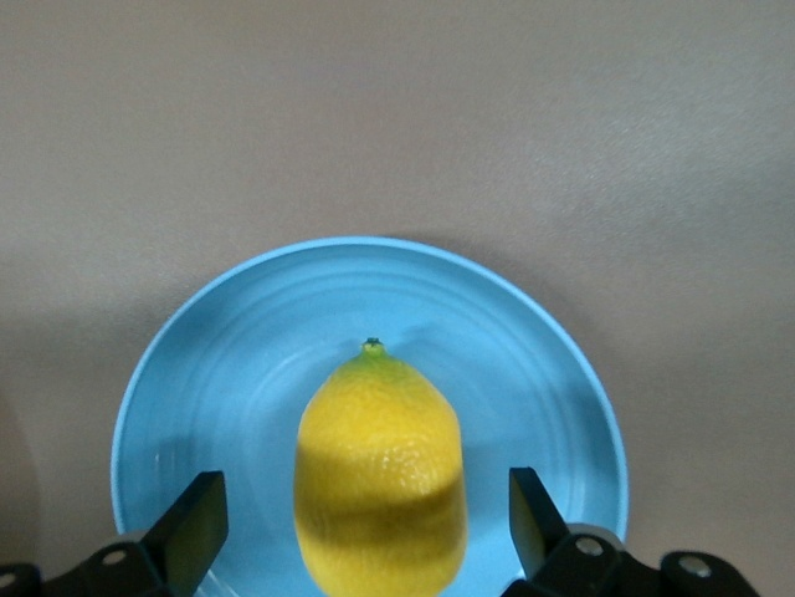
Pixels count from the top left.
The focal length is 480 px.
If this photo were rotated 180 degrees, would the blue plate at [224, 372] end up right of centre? Yes.
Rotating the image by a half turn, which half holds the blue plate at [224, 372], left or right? Right.
